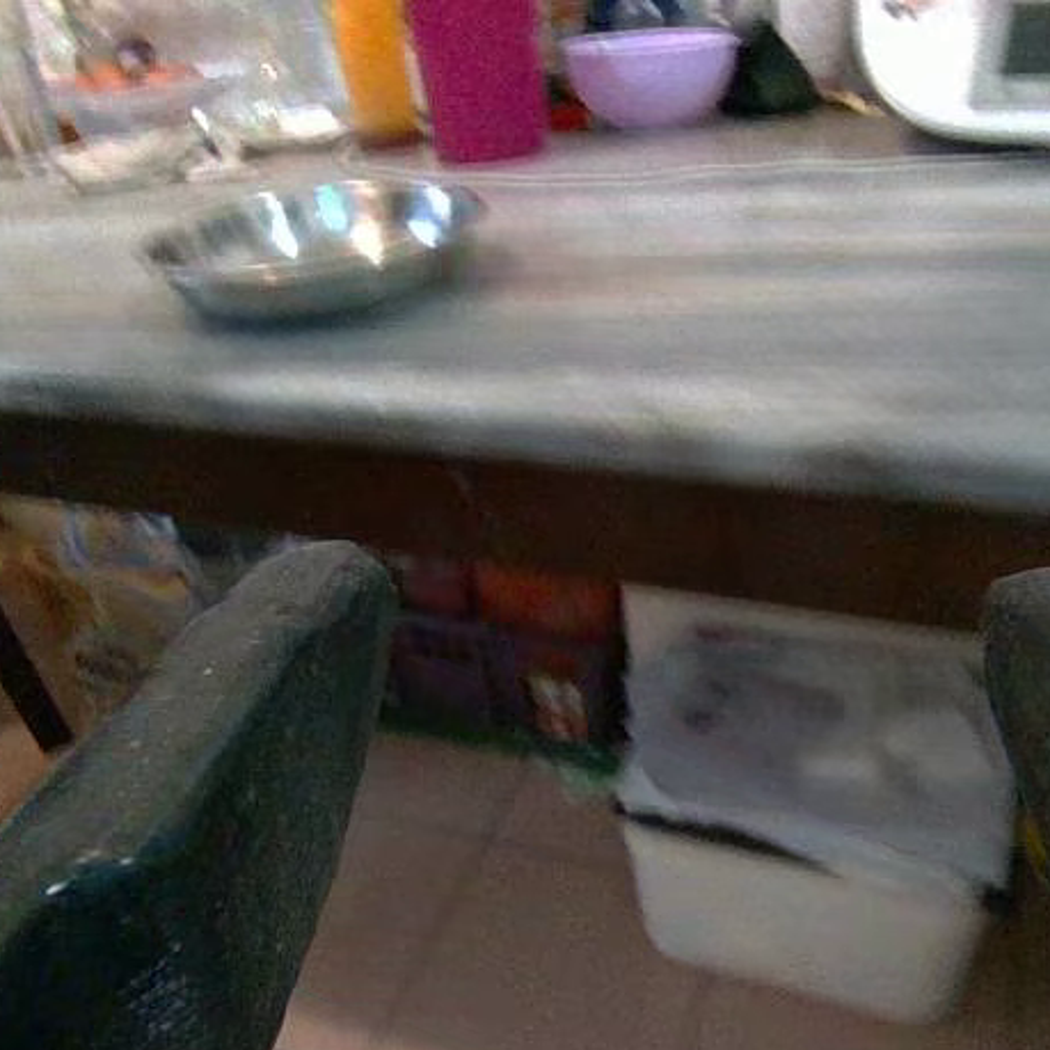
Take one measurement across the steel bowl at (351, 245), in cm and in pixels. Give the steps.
True size ≈ 13.5 cm
Edges: (156, 272), (469, 229)
Size in pixels = sqrt((469 - 156)^2 + (272 - 229)^2) = 316 px
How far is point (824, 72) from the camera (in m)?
0.803
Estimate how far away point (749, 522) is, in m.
0.312
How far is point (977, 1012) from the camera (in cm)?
85.4
